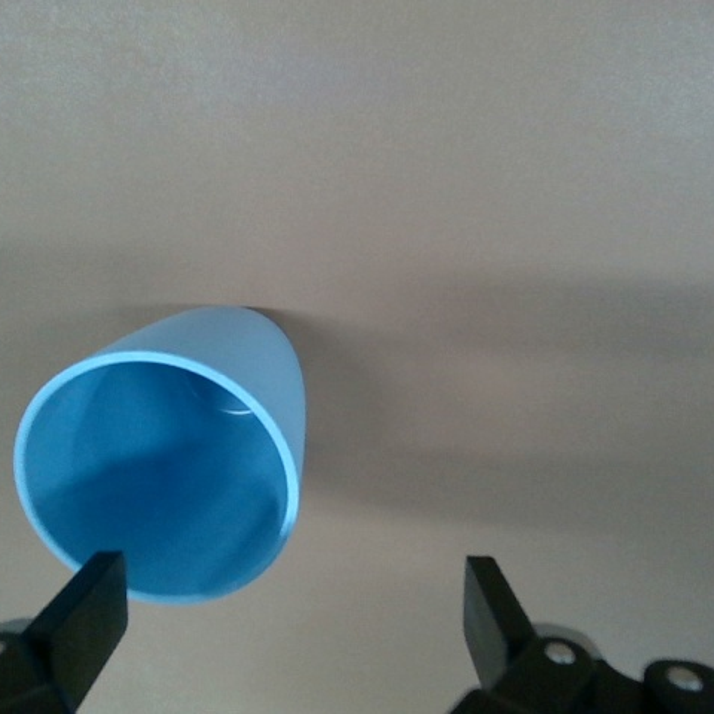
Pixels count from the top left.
The cup seen at column 164, row 454 — how far ahead of the fingertips along the approach axis?
=> roughly 61mm
Give the two-axis move, ignoring depth, that centers the gripper on the cup seen at column 164, row 454.
=> 56mm to the left, then 16mm up
